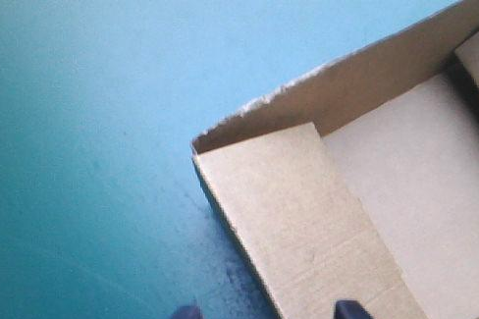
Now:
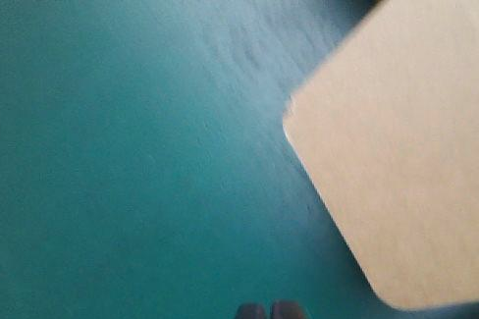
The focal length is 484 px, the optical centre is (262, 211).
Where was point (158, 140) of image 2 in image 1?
out of view
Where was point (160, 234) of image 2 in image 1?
out of view
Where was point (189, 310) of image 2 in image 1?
out of view
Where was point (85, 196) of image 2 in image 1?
out of view
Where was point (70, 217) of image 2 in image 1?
out of view
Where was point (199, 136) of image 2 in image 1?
out of view
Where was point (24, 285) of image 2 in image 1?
out of view
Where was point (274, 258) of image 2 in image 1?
out of view
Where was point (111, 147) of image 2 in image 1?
out of view
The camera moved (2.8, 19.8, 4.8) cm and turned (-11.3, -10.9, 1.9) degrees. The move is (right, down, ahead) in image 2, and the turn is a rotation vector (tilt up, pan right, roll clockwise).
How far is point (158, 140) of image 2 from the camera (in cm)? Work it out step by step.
Same point in image 1: out of view, so can't triangulate
Depth ≈ 32.1 cm
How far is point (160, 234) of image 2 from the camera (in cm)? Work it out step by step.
Same point in image 1: out of view, so can't triangulate
Depth ≈ 31.7 cm
